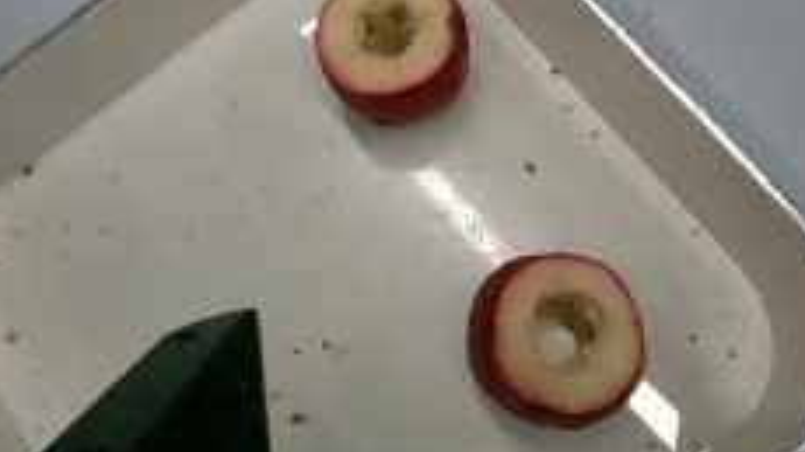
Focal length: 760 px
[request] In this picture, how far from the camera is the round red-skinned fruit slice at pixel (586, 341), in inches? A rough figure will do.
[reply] Roughly 5 in.
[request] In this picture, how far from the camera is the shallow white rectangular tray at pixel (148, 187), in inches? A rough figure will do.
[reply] Roughly 6 in.
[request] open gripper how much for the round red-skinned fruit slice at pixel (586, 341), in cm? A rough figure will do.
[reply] That'd be about 3 cm.
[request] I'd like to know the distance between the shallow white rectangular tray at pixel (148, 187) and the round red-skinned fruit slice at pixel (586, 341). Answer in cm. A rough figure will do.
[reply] approx 10 cm
